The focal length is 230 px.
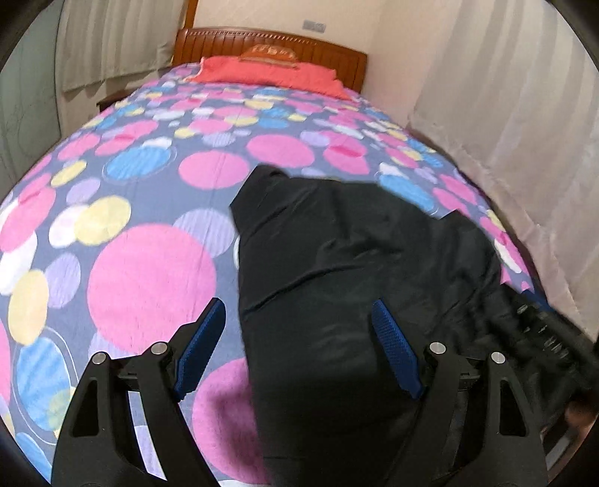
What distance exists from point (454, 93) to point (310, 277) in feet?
3.32

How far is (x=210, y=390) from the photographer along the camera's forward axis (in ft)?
0.54

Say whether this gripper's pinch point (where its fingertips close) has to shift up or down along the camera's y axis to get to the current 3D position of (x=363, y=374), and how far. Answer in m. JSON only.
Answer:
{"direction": "down", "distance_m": 0.036}

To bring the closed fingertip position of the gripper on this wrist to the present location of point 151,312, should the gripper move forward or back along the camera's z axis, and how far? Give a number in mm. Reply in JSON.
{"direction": "forward", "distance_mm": 64}

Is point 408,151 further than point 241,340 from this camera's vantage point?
Yes

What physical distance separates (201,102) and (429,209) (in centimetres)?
82.2

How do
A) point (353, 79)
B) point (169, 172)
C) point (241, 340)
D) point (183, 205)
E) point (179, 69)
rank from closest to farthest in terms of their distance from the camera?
point (241, 340) → point (183, 205) → point (169, 172) → point (179, 69) → point (353, 79)

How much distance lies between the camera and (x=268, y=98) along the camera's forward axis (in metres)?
0.82

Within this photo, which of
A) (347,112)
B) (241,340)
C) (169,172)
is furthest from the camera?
(347,112)

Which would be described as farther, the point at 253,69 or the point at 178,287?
the point at 253,69

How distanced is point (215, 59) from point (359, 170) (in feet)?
4.63

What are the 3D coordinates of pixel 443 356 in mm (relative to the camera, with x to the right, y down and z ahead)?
(49, 40, 61)

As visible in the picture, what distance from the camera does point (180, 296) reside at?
0.717ft

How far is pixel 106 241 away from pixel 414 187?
2.080 feet

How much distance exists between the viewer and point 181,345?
7.0 cm

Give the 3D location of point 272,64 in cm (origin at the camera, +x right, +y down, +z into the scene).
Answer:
(-16.1, -103.6, 105.2)

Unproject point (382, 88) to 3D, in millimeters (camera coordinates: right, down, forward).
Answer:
(555, -1035, 1233)

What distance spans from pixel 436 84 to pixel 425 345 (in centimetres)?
110.8

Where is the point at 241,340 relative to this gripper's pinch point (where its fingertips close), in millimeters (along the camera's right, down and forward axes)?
(-57, 62, 77)

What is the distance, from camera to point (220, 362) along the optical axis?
7.29 inches

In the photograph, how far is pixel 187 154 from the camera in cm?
40.8

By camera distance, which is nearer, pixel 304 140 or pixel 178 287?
pixel 178 287

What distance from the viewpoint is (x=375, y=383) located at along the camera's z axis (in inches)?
3.99

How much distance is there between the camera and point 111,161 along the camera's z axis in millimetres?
342

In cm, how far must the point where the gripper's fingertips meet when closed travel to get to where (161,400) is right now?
9.5

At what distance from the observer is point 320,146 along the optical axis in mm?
544
